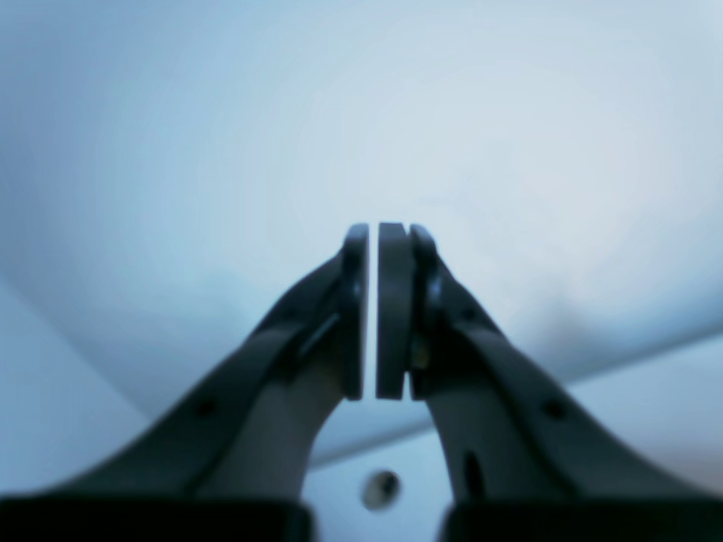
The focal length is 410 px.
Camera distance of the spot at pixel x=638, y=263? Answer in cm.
The camera is 55.9 cm from the spot at pixel x=638, y=263.

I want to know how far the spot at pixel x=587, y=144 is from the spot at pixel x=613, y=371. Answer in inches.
Somewhere around 14.4 in.

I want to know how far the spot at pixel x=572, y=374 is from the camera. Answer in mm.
Somewhere near 640 mm.

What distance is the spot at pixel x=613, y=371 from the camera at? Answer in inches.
The camera is 24.7 in from the spot at pixel x=613, y=371.

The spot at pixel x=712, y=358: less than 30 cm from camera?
no

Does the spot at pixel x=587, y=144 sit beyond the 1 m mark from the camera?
no

